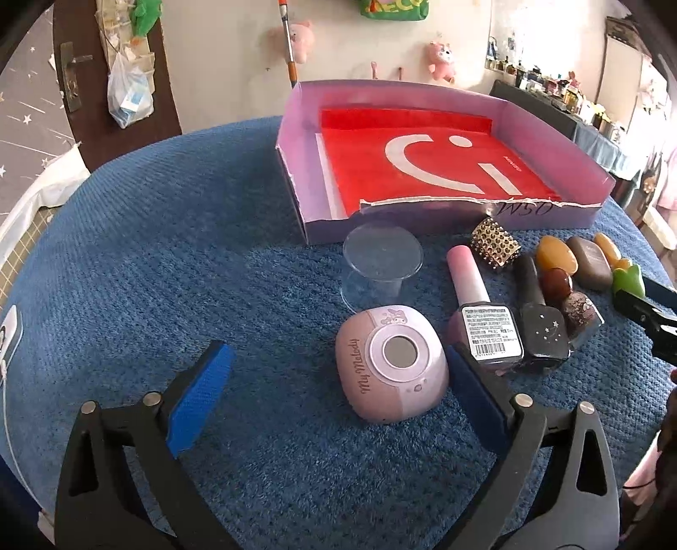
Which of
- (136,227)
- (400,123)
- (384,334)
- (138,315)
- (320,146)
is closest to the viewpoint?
(384,334)

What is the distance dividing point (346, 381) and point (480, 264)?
11.4cm

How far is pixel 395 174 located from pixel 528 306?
0.160 metres

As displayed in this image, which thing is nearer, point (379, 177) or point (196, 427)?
point (196, 427)

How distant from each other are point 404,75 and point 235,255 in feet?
4.585

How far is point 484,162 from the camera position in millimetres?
249

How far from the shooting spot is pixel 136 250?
16.6 cm

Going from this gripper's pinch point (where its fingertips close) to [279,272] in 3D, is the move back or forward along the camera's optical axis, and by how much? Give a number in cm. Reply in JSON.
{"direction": "forward", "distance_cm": 1.9}

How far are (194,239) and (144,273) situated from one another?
1.83 inches

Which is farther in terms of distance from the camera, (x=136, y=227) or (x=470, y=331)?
(x=136, y=227)

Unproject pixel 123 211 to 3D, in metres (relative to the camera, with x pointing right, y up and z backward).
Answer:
(-0.227, 0.062, -0.205)

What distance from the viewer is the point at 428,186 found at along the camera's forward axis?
208mm

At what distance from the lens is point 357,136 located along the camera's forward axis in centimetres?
27.7

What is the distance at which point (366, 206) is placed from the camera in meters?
0.128

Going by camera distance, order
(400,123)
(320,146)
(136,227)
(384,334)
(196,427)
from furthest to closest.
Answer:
1. (400,123)
2. (320,146)
3. (136,227)
4. (384,334)
5. (196,427)

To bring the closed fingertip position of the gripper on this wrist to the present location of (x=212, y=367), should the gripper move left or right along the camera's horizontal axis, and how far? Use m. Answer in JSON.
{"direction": "left", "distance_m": 0.047}

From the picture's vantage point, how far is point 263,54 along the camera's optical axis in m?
0.896

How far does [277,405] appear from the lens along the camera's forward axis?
10.2cm

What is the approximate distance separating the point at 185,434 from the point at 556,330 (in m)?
0.170

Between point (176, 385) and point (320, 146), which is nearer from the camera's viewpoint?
point (176, 385)

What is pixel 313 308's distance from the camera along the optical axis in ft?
0.441

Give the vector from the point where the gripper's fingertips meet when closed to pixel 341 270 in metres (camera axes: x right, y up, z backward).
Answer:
(0.003, 0.035, -0.020)

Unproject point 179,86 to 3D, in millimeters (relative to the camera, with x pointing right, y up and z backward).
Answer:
(-813, 949, -916)

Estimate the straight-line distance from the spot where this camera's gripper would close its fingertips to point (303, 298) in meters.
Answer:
0.027

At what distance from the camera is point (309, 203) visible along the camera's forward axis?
7.49 inches

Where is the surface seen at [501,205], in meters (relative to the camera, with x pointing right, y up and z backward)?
(0.104, 0.040, -0.137)

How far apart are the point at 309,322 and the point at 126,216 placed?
0.742 feet
